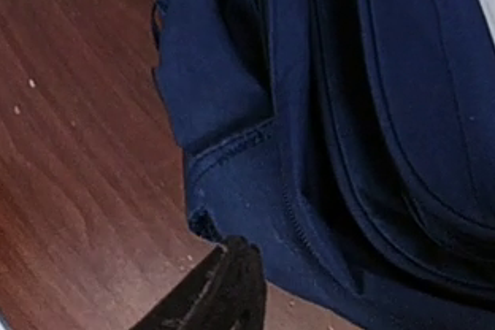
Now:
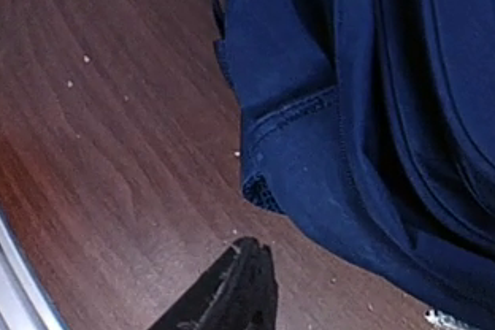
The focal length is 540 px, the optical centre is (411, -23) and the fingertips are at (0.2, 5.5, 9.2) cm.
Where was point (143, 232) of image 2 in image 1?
[99, 261]
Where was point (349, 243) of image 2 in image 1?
[298, 280]
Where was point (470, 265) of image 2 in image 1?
[418, 305]
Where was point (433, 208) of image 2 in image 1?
[380, 246]
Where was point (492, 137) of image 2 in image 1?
[438, 169]
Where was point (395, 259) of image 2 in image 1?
[345, 296]
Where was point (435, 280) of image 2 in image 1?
[386, 317]
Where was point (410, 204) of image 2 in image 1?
[355, 243]
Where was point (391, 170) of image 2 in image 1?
[333, 208]
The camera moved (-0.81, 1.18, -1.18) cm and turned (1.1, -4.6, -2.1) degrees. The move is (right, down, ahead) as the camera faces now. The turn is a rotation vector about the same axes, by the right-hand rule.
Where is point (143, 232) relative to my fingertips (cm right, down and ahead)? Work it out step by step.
Same point in image 1: (99, 261)
Lens distortion: too large to triangulate
Depth: about 27.3 cm
Right of the camera: about -16.2 cm
Down from the camera: about 15.4 cm
Offset = (right, down, depth) - fingertips = (-16.2, 15.4, 27.3) - (0.2, 5.5, 9.2) = (-16.4, 9.9, 18.1) cm
Between the fingers? no
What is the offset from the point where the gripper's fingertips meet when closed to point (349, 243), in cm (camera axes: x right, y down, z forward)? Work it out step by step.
Same point in image 1: (298, 280)
Lens distortion: too large to triangulate
Depth: about 18.0 cm
Right of the camera: about -2.2 cm
Down from the camera: about 9.7 cm
Offset = (right, down, depth) - fingertips = (-2.2, 9.7, 18.0) - (0.2, 5.5, 9.2) = (-2.4, 4.2, 8.8) cm
Between the fingers? no
